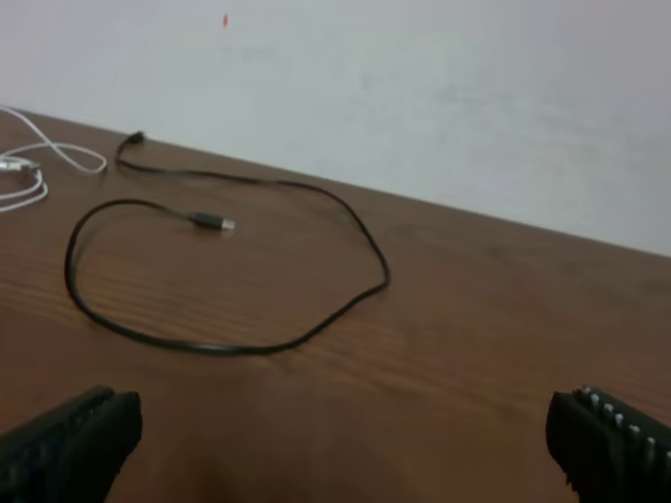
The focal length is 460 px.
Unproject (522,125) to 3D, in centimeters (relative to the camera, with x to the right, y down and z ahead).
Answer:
(23.1, -15.7, 55.6)

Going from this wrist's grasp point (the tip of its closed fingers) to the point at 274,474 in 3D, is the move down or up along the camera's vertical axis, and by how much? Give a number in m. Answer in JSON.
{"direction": "down", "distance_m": 0.090}

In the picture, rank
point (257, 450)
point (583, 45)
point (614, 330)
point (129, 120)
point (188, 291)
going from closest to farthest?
point (257, 450), point (188, 291), point (614, 330), point (583, 45), point (129, 120)

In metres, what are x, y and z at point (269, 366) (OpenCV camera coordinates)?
(-0.046, 0.080, 0.318)

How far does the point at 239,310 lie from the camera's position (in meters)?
0.362

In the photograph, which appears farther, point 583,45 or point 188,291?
point 583,45

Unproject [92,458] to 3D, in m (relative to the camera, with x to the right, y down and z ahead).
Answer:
(-0.045, 0.038, 0.084)

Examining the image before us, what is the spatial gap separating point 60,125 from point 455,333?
562 mm

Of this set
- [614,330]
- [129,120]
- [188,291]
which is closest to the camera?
[188,291]

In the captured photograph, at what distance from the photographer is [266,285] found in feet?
1.298

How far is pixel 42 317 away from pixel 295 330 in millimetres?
177

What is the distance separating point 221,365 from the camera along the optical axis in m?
0.312

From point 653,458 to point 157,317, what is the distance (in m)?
0.324

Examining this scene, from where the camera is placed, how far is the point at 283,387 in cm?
30.5

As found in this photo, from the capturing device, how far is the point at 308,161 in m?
0.610

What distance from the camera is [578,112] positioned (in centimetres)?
54.1

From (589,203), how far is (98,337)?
1.929 feet

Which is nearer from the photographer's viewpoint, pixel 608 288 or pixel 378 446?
pixel 378 446

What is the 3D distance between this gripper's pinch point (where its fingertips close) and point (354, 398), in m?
0.224

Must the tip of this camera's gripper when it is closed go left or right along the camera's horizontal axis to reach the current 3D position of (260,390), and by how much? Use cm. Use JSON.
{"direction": "left", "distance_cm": 5.1}

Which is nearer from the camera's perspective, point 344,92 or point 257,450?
point 257,450

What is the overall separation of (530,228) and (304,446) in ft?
1.546

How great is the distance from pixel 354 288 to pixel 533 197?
324 millimetres

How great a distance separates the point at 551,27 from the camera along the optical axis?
50.2cm

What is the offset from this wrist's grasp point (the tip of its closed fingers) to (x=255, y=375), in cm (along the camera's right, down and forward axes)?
(-5.6, 5.0, 21.5)

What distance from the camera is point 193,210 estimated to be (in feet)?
1.580

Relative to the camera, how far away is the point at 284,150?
60.6 centimetres
